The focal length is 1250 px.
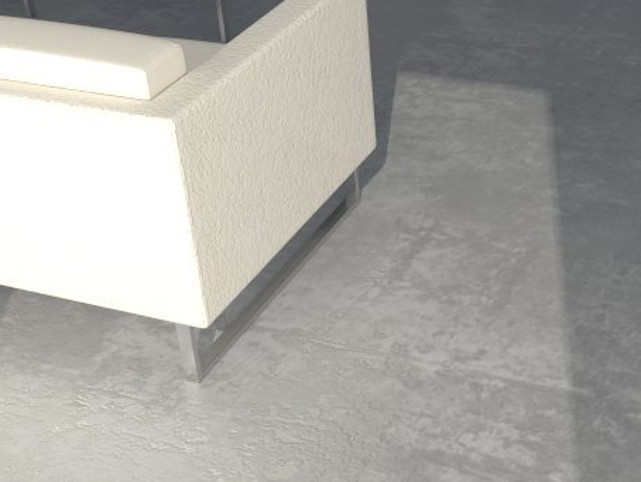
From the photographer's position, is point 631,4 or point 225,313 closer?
point 225,313

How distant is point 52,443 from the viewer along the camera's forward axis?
7.89ft

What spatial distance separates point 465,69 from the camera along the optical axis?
3.73m

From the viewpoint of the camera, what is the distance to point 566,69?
3676 millimetres

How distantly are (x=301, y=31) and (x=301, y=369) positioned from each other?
2.23 feet

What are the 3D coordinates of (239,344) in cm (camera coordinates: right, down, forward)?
(-17, 22, 263)

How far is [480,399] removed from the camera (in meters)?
2.40

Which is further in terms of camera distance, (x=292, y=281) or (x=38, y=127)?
(x=292, y=281)

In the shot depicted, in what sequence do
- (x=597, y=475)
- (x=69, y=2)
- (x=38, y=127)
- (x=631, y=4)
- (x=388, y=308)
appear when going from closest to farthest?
1. (x=597, y=475)
2. (x=38, y=127)
3. (x=388, y=308)
4. (x=631, y=4)
5. (x=69, y=2)

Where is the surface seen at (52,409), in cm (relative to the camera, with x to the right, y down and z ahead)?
(-52, 33, 250)

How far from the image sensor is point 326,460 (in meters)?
2.29

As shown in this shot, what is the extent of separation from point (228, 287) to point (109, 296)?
0.76ft

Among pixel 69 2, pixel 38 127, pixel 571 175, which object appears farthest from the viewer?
pixel 69 2

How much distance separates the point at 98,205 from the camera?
7.77ft

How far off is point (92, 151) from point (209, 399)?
535 mm

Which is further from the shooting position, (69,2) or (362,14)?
(69,2)

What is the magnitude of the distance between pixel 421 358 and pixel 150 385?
55cm

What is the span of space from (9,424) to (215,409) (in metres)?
0.40

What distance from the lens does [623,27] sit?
392 centimetres

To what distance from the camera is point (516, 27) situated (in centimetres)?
398

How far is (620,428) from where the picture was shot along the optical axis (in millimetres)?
2282

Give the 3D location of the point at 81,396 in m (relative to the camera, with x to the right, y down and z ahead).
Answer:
(-0.47, 0.31, 2.52)

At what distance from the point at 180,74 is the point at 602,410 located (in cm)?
101
